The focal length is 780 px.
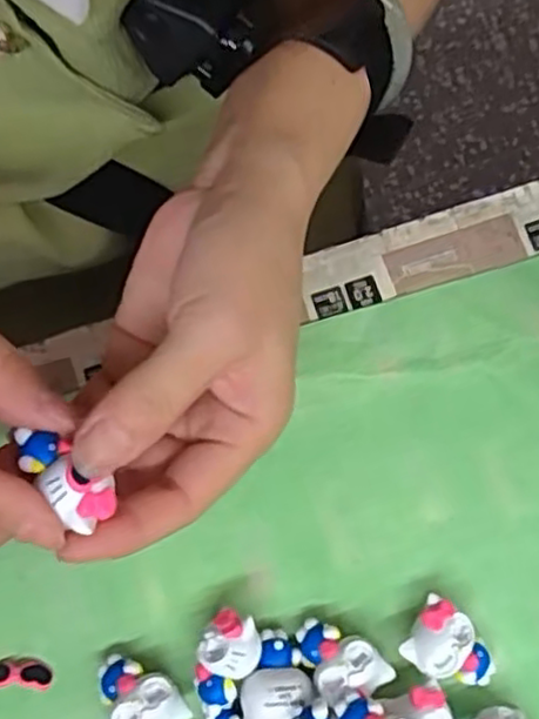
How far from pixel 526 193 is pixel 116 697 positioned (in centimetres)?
25.6

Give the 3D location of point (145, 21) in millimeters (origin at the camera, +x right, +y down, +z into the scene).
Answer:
(-44, -120, 281)

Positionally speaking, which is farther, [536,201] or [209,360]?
[536,201]

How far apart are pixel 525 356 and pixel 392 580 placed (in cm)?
10.5

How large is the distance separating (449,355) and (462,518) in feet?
0.214

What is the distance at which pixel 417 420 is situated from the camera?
30.9 cm

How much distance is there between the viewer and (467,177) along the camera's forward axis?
115.8 cm

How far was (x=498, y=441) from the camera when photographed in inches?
12.06

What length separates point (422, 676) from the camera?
0.912 ft

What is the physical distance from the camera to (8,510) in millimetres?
203

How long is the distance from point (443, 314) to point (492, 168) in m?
0.928

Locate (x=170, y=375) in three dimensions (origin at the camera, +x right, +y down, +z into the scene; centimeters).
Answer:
(-2.7, 0.4, 21.5)

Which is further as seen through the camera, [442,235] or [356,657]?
[442,235]

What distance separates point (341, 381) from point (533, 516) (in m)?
0.093

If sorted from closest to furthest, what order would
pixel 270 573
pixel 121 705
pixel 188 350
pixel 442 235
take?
pixel 188 350 < pixel 121 705 < pixel 270 573 < pixel 442 235

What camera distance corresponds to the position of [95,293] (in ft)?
1.330

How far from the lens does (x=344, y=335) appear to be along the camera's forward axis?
1.038 ft

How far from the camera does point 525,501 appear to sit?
303mm

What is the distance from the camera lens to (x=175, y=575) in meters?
0.296

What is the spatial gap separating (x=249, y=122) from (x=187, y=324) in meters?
0.087

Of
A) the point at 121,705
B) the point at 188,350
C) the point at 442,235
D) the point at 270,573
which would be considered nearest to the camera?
the point at 188,350

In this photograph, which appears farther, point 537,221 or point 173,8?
point 537,221

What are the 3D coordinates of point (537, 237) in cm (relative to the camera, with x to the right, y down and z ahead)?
(11.4, -5.1, 32.6)
